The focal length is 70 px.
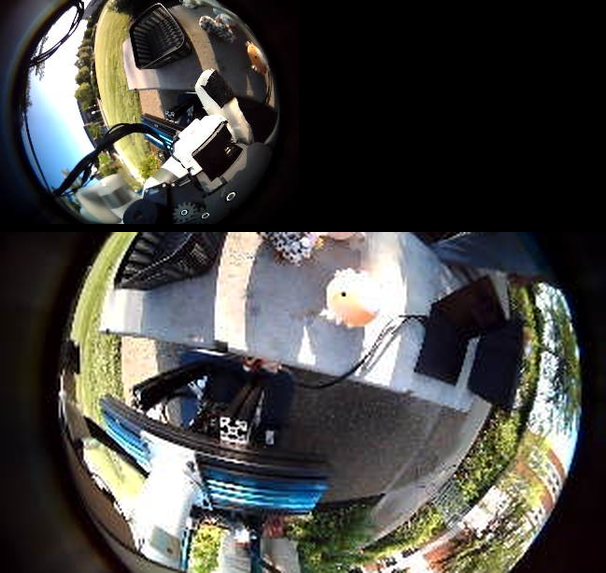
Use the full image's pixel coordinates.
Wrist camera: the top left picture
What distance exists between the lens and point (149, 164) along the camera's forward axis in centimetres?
162.0

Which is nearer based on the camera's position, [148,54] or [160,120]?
[160,120]

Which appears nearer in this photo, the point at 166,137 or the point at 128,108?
the point at 166,137

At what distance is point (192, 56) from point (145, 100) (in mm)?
1316

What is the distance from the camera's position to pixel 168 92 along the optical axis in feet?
3.441

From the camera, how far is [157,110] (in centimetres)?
135.8

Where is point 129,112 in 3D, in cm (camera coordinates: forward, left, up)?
(236.6, 66.4, -7.7)

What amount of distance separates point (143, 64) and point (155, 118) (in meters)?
0.326

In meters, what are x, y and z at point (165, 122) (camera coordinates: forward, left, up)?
(0.312, -0.072, -0.056)

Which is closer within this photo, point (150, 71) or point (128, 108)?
point (150, 71)

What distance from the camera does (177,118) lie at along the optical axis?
315 millimetres

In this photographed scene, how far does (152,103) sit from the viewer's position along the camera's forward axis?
1402 mm

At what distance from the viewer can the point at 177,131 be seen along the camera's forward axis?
0.251 m

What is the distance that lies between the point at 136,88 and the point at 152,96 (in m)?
0.675

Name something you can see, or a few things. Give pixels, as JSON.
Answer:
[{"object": "orange toy", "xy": [254, 56]}, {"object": "basket", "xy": [164, 37]}]

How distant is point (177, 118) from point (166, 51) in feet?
1.265

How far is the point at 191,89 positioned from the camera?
0.334 metres

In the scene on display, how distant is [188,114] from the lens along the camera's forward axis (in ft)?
1.818
